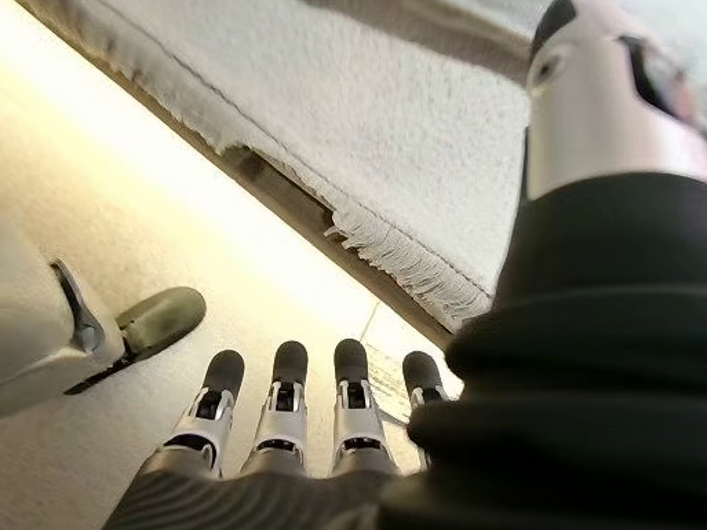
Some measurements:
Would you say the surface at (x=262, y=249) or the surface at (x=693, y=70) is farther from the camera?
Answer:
The surface at (x=262, y=249).
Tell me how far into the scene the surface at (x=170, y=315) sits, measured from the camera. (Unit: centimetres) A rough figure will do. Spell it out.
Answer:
Fifty-two centimetres.
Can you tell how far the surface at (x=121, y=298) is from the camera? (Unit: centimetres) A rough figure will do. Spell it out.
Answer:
Fifty-two centimetres.
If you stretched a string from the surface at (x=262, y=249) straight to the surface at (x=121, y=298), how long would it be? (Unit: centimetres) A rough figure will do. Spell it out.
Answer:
Nineteen centimetres.
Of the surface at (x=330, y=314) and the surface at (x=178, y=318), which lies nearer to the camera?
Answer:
The surface at (x=178, y=318).
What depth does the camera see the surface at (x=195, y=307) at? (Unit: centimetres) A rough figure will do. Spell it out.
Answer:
Fifty-three centimetres.
